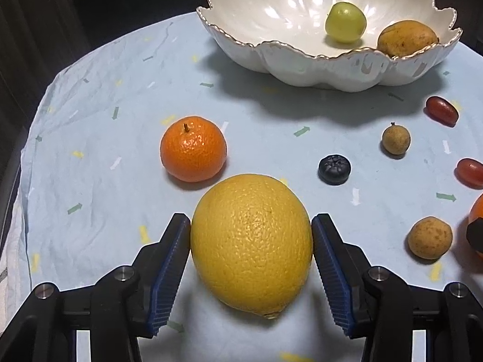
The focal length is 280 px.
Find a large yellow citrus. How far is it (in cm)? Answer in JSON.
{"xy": [249, 238], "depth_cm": 9.8}
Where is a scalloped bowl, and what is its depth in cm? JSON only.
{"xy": [267, 24], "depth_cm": 34.8}
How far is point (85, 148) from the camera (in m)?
0.233
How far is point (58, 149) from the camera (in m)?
0.235
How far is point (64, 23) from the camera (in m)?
0.602
